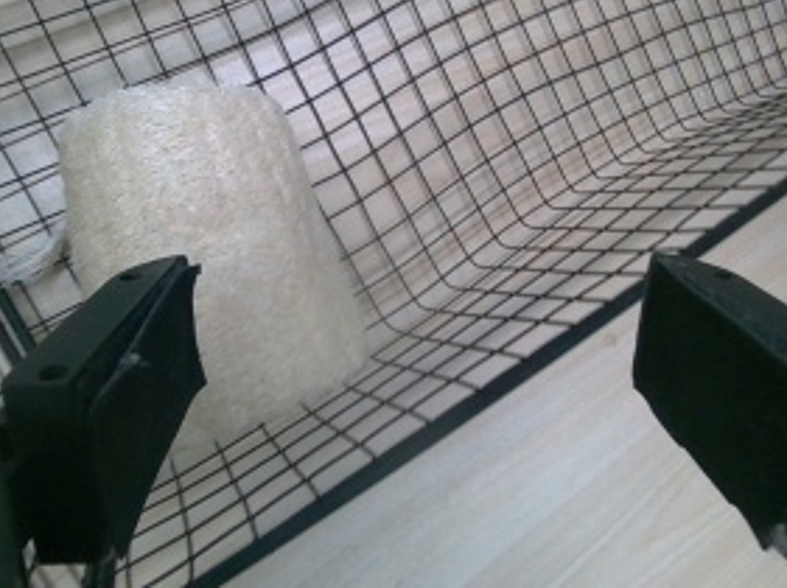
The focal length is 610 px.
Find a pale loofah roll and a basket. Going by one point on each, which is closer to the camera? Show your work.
Pale loofah roll: pixel (183, 169), depth ~ 13.0 cm
Basket: pixel (561, 85), depth ~ 23.8 cm
Compare the depths: 13.0 < 23.8
Closer to the camera: pale loofah roll
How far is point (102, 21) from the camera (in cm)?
18.1
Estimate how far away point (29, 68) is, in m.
0.174
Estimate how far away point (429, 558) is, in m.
0.212
